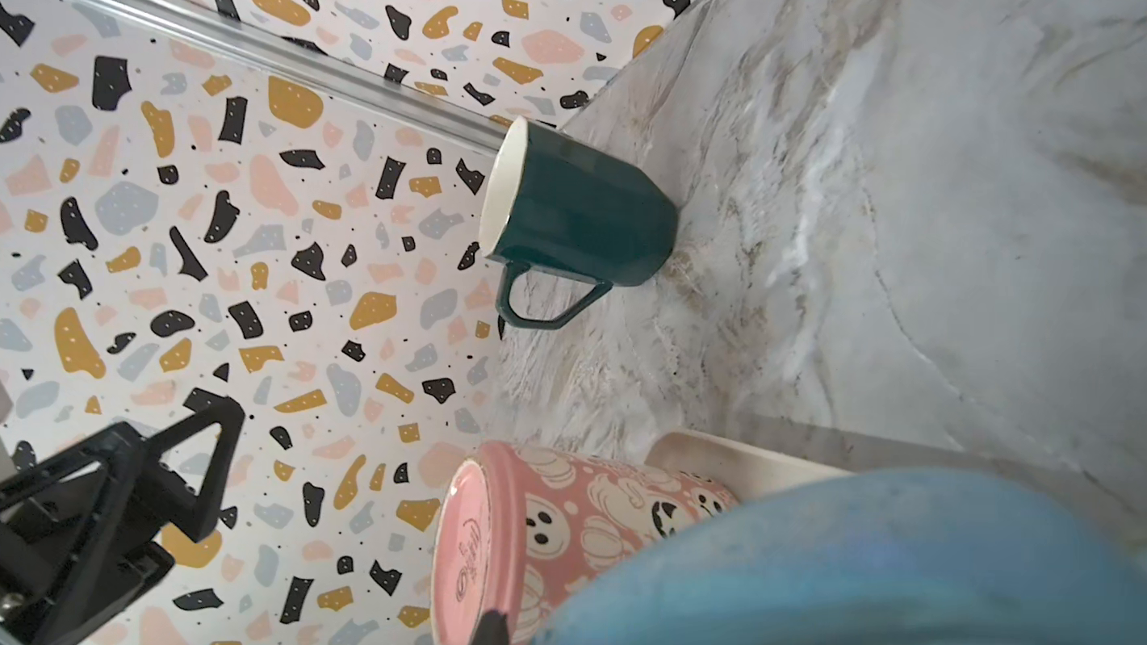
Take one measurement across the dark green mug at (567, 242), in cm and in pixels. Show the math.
Real span: about 12.2 cm
Endpoints: (483, 205), (648, 278)
Span in the image = sqrt((648 - 483)^2 + (278 - 205)^2) = 180 px
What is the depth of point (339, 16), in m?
0.57
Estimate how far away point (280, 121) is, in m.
0.66
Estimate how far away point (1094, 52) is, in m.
0.16
